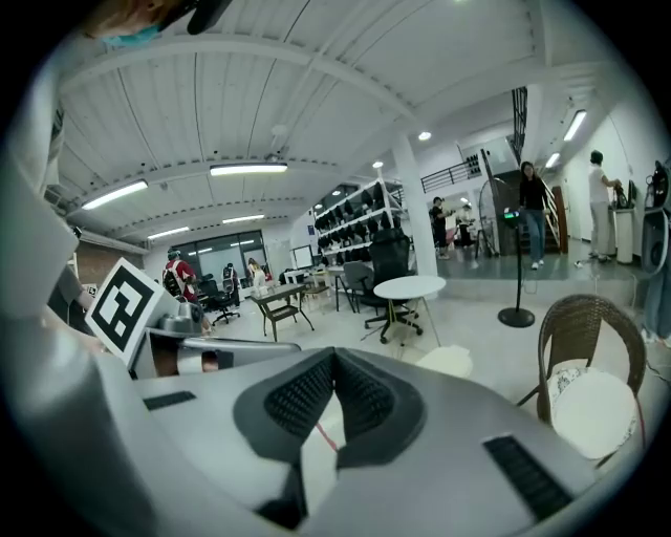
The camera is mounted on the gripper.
Operator: Given point (x=368, y=341) and point (x=230, y=176), return the one farther from the camera.
A. point (x=230, y=176) B. point (x=368, y=341)
Robot: A
Operator: distance camera the trash bin at pixel (x=450, y=361)
A. 0.34 meters B. 0.58 meters C. 1.64 meters D. 0.98 meters
Robot: B
Operator: Do you think point (x=468, y=338) or point (x=369, y=259) is closer to the camera?
A. point (x=369, y=259) B. point (x=468, y=338)
Robot: B
Operator: Taking point (x=376, y=294) as the closer one, how much farther is point (x=404, y=181)?
A. 1.11 meters B. 2.24 meters
Robot: A
Operator: At what distance from the camera does point (x=217, y=200) appear?
A. 6.34 meters B. 13.15 meters C. 3.06 meters D. 1.48 meters
Robot: C
Operator: Please compute the straight-line distance between point (x=468, y=338) and the trash bin at pixel (x=450, y=361).
A. 0.91 meters B. 0.44 meters
Robot: A
